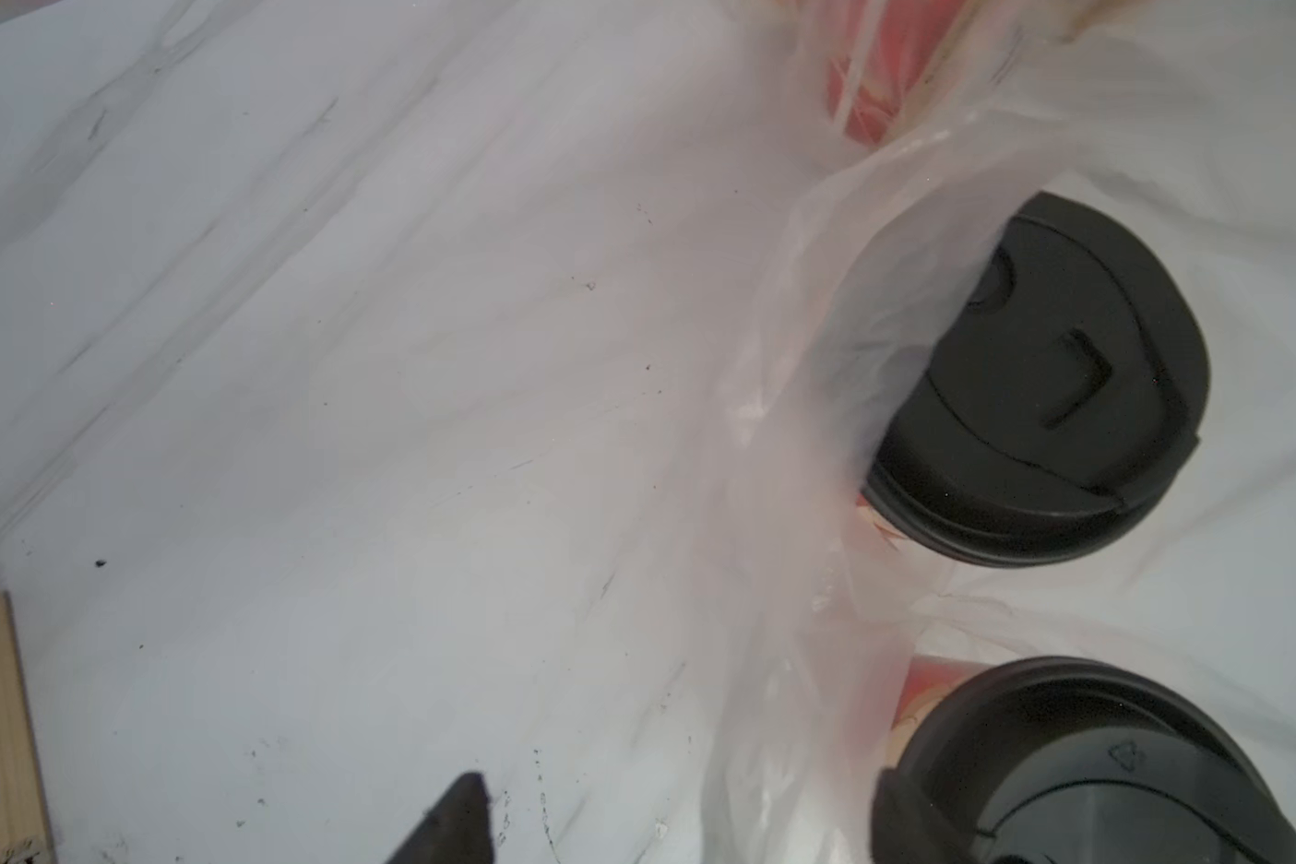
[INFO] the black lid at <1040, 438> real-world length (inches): 3.1
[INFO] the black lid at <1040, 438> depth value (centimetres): 13.5
